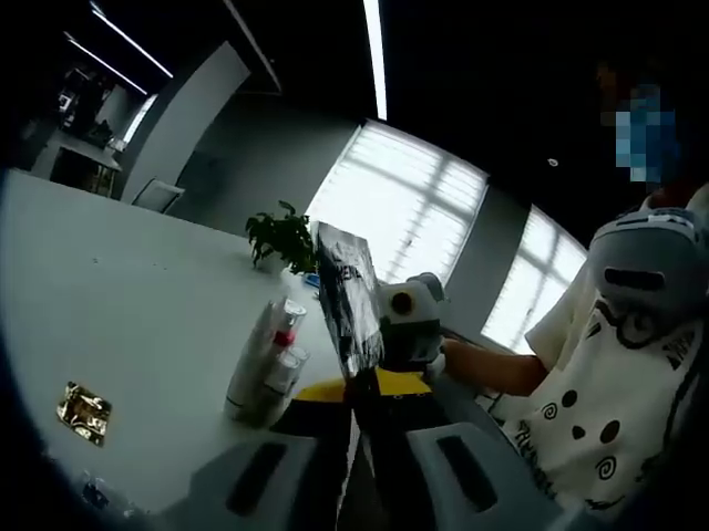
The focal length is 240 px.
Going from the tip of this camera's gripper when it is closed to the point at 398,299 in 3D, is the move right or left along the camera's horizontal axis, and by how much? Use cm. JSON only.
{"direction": "right", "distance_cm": 4.5}

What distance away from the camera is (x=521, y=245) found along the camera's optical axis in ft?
7.660

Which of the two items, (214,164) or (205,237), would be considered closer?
(205,237)

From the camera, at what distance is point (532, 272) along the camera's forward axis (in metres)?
2.307

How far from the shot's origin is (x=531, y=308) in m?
2.290

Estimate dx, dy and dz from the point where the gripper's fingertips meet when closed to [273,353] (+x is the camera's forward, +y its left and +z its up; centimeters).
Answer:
(11.7, 9.6, -5.1)

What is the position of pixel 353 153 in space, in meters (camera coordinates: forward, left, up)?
(2.648, 0.069, 1.374)

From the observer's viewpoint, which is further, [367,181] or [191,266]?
[367,181]

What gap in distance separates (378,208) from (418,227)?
0.497 meters

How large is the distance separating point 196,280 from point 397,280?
219.5 centimetres

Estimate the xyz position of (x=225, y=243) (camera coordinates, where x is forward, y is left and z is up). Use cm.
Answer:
(107.1, 69.6, 10.9)

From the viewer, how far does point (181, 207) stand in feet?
8.679

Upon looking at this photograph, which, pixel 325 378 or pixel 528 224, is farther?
pixel 528 224

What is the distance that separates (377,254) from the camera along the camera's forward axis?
8.434 ft

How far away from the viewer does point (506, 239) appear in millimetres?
2353

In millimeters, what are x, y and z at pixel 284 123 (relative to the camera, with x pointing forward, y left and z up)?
(2660, 1031, 1939)

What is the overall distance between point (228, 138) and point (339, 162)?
1778 mm

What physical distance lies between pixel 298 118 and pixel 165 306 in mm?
3147

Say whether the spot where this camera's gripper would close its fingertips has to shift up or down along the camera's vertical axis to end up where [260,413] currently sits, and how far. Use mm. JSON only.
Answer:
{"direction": "down", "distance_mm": 126}

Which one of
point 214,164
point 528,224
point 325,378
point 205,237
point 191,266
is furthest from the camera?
point 214,164

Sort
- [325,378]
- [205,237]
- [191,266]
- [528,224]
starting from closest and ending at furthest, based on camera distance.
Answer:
[325,378] → [191,266] → [205,237] → [528,224]

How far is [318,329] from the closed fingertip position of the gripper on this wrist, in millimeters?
630

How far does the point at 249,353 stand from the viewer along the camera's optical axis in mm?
207

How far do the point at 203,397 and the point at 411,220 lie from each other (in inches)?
100.70

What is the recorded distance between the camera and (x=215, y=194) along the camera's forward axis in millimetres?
2632

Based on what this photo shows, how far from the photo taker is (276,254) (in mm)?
1015

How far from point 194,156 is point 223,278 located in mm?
3395
